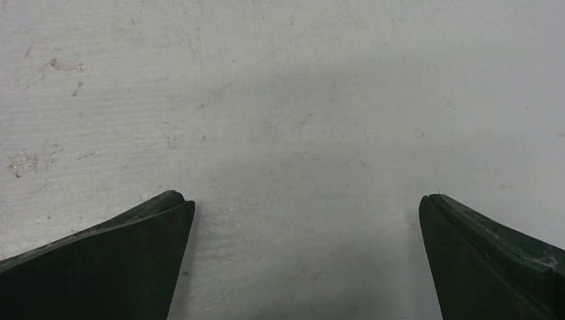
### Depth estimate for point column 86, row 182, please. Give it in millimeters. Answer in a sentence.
Point column 86, row 182 has a depth from the camera of 165 mm.

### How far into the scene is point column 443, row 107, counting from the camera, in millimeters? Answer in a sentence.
Relative to the camera, point column 443, row 107 sits at a depth of 190 mm.

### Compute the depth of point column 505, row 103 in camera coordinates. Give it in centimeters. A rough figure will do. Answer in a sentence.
Measured from the camera, point column 505, row 103 is 19 cm away.

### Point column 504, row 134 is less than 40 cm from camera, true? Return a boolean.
True

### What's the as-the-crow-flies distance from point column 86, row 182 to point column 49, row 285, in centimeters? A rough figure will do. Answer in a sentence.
The actual distance between point column 86, row 182 and point column 49, row 285 is close to 10 cm.

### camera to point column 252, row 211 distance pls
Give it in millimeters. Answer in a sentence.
Relative to the camera, point column 252, row 211 sits at a depth of 168 mm.

